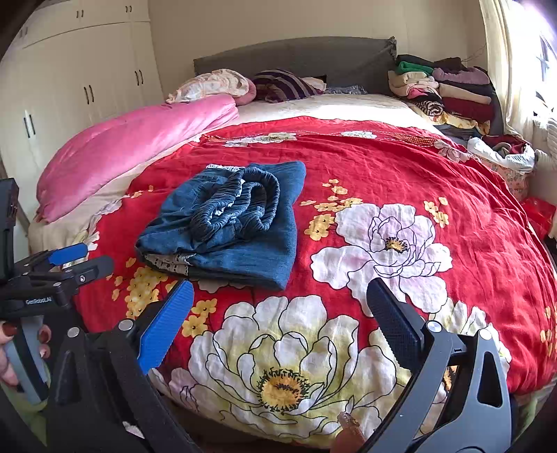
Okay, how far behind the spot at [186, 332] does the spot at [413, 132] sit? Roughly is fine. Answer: ~0.34 metres
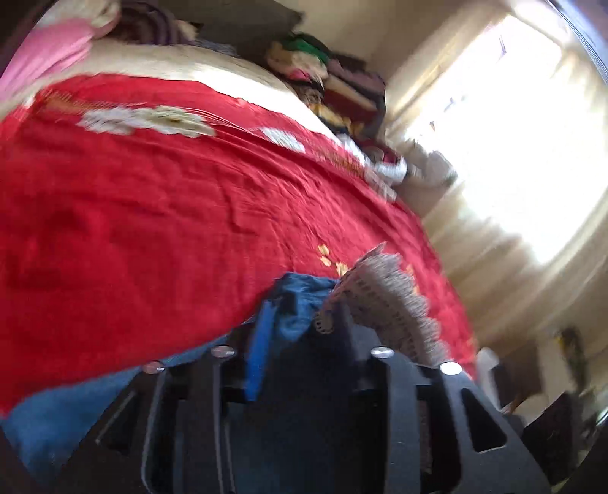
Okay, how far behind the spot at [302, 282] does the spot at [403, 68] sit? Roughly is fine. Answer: ~1.19 metres
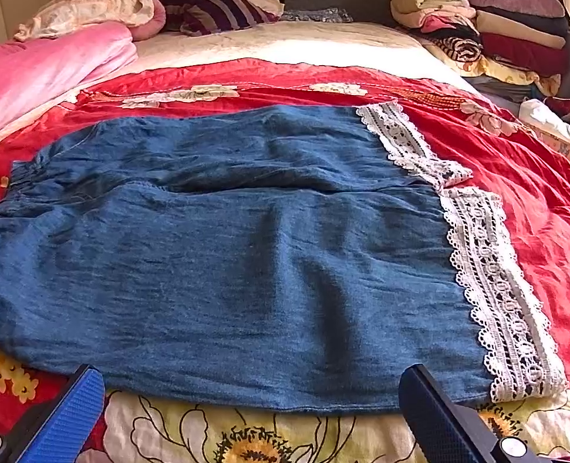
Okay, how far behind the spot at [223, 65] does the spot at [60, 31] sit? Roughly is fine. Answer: ~0.20 metres
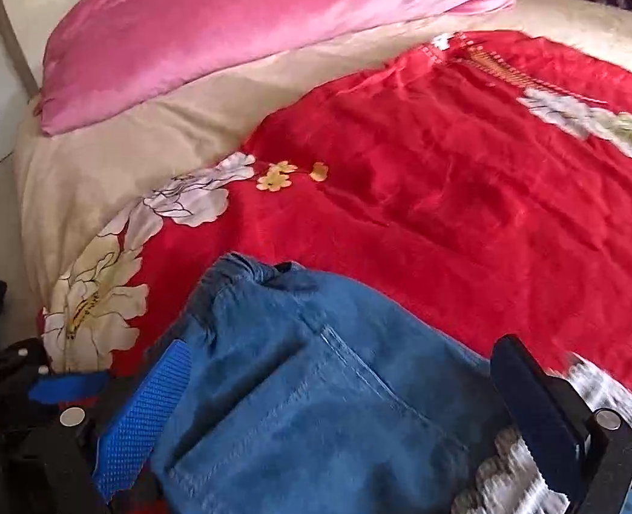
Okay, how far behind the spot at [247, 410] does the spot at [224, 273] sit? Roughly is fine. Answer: ~0.03 metres
